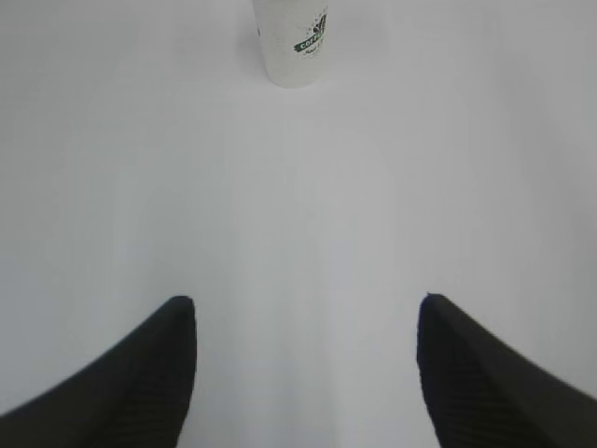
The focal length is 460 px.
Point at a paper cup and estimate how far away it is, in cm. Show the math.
Position in the image: (290, 43)
Endpoints: (260, 43), (325, 43)
Apparent size = 325 - 260 = 65 px
Actual size ≈ 6.4 cm
Depth = focal length · actual size / apparent size = 460 · 6.4 / 65 = 45.3 cm
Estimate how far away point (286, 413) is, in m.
0.313
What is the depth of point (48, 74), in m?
0.503
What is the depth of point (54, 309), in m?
0.358
